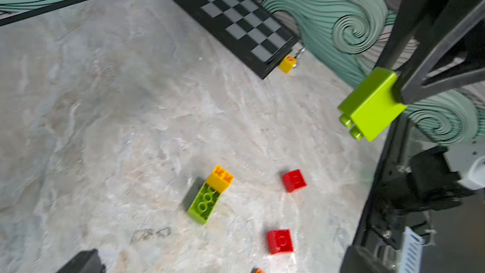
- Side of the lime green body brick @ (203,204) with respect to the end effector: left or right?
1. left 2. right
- 1.
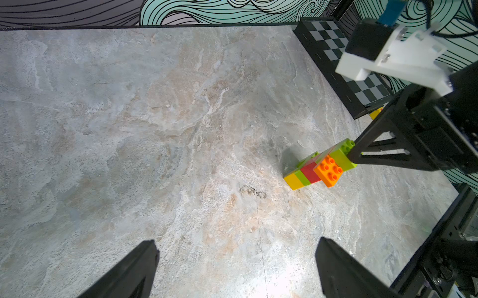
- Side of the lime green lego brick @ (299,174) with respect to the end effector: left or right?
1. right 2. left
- 1.
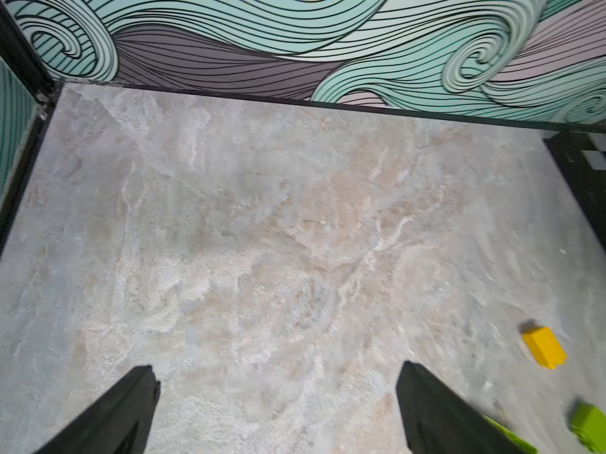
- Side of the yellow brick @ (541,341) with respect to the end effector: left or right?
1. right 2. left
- 1.
